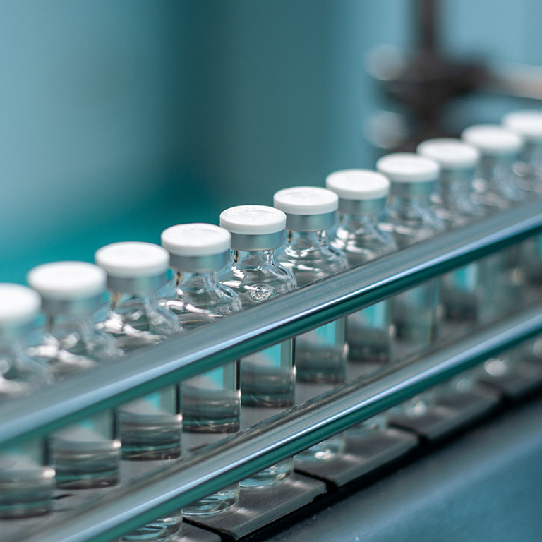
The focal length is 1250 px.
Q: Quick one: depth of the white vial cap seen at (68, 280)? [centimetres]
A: 31.5 cm
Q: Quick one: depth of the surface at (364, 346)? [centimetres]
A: 41.8 cm
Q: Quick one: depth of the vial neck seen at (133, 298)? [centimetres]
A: 34.8 cm
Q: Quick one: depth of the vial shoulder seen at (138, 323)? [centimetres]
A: 34.7 cm
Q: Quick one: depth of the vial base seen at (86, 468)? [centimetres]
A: 33.1 cm
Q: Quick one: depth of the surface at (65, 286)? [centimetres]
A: 31.2 cm
